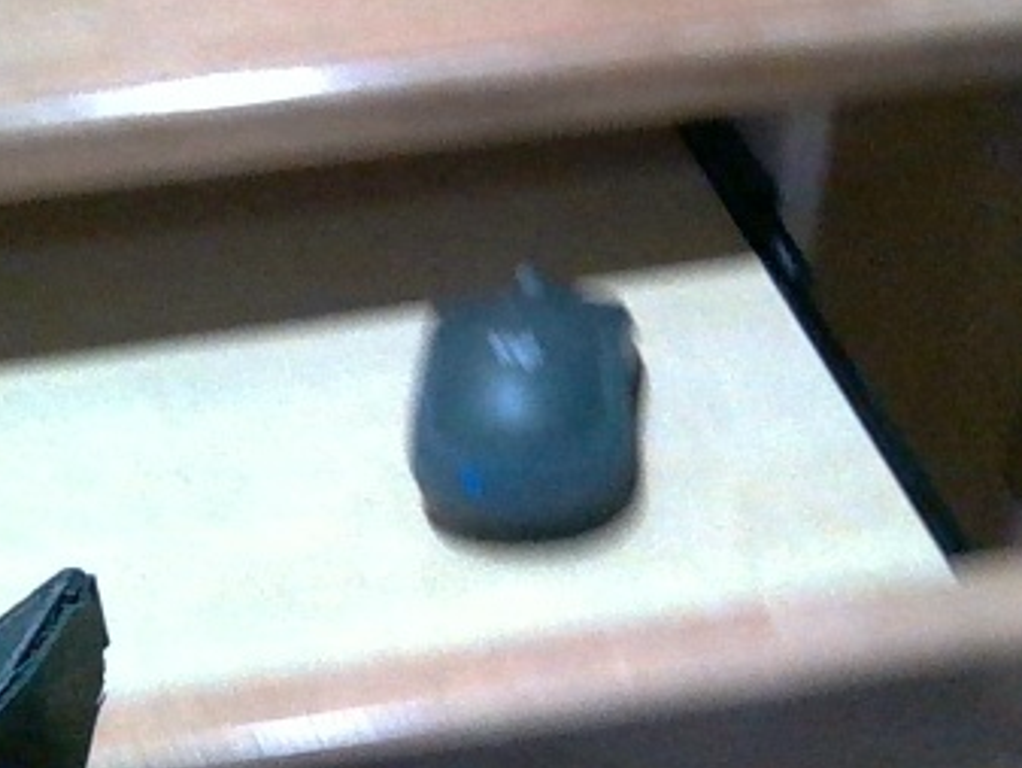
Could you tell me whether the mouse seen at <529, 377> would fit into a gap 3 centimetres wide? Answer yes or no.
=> No.
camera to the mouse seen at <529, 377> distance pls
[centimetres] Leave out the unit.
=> 29
